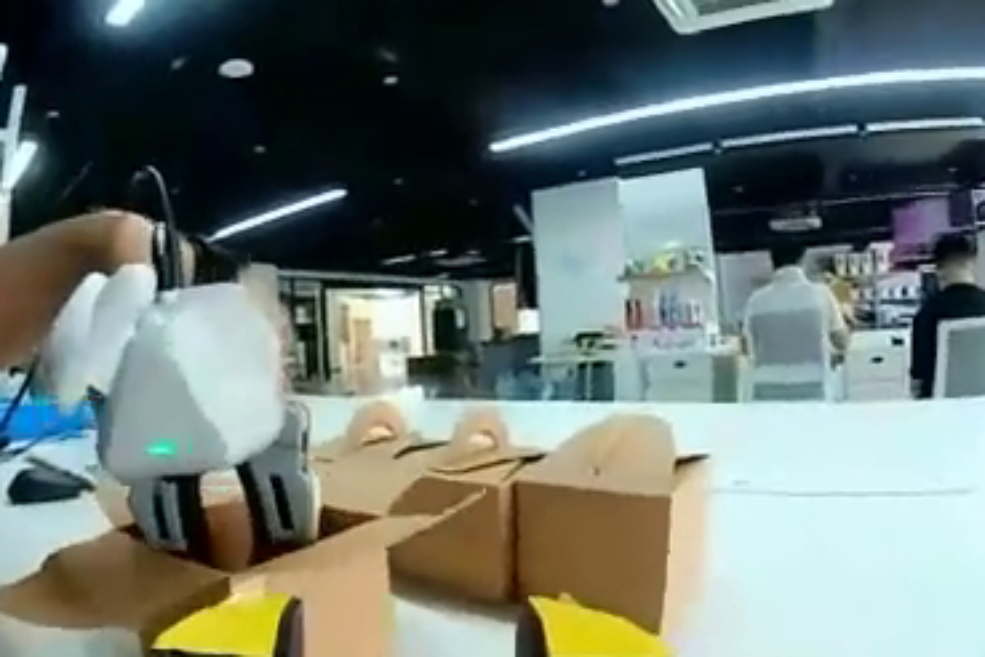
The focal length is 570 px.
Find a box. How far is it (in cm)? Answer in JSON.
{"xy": [457, 556], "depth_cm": 33.7}
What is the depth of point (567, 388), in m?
4.473
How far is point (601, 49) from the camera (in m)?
2.891
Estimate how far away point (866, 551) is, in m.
0.287
